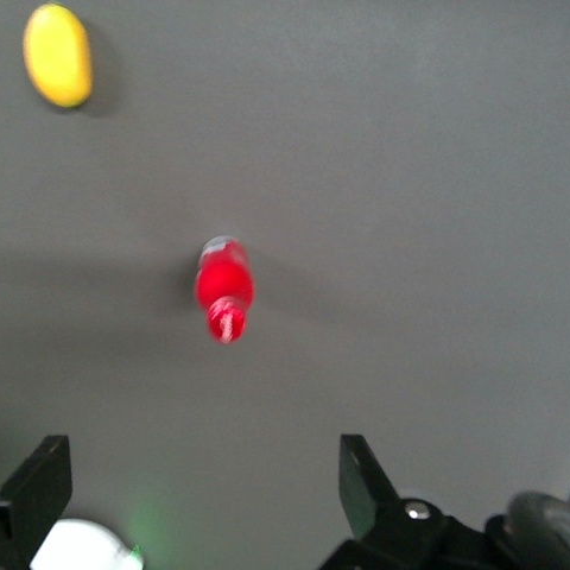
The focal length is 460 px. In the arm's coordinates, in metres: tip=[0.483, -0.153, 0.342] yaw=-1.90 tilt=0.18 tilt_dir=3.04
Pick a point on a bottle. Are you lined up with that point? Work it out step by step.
Bottle: pixel (225, 285)
Going straight down, the gripper lands at: (206, 238)
Gap right in the image ~ 0.015 m
Gap up in the image ~ -0.010 m
Image right, in the arm's axes = (cos(yaw), sin(yaw)) = (cos(-1.90), sin(-1.90)) = (-0.323, -0.946)
Image up, in the arm's axes = (-sin(yaw), cos(yaw)) = (0.946, -0.323)
Move = gap right * image right + gap up * image up = 0.015 * (-0.323, -0.946) + (-0.010) * (0.946, -0.323) = (-0.014, -0.011) m
Goal = tip + move = (0.483, -0.153) + (-0.014, -0.011) = (0.469, -0.164) m
Length of the move = sqrt((-0.014)**2 + (-0.011)**2) = 0.018 m
Lined up (within 0.02 m)? 0.018 < 0.02, so yes
